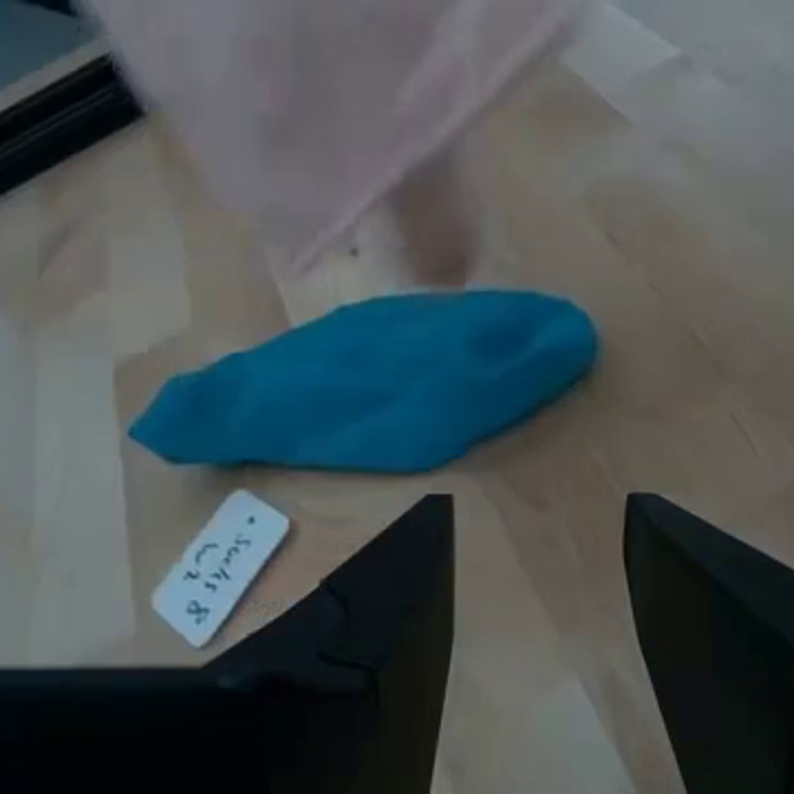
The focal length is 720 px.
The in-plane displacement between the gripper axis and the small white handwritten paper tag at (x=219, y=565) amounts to 10 cm to the left and 9 cm down.
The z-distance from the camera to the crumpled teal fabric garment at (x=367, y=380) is 26 cm.
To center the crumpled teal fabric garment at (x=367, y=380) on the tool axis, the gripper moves 5 cm to the left and 3 cm down.
